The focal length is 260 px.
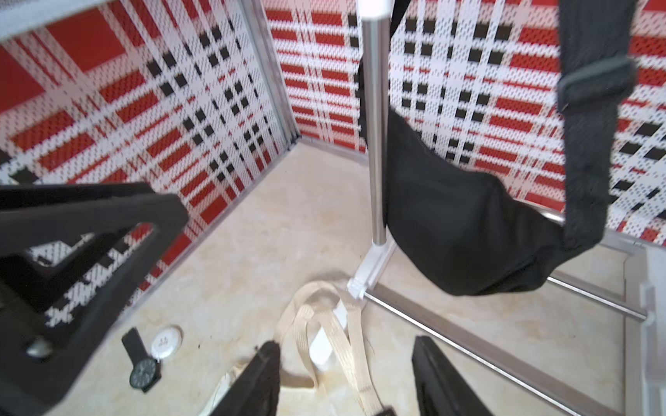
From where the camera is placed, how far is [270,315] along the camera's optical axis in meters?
0.45

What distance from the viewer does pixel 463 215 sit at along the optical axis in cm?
30.0

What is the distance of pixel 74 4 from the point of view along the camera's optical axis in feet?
0.96

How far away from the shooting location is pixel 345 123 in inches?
25.97

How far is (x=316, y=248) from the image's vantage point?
0.52 m

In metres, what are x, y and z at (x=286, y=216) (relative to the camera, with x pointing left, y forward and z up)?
(0.100, 0.577, -0.018)

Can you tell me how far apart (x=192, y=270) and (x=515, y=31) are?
665 millimetres

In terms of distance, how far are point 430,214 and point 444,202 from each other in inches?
0.96

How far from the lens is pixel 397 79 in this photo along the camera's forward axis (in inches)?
20.22

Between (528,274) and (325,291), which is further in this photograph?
(325,291)

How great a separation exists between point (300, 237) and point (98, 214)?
437 millimetres

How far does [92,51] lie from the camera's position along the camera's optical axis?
385mm

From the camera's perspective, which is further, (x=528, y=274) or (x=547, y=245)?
(x=528, y=274)

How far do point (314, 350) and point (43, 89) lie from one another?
481 mm

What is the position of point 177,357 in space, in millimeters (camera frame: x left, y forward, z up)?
(250, 427, -226)

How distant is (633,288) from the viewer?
37.2 centimetres

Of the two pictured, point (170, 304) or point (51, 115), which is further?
point (170, 304)
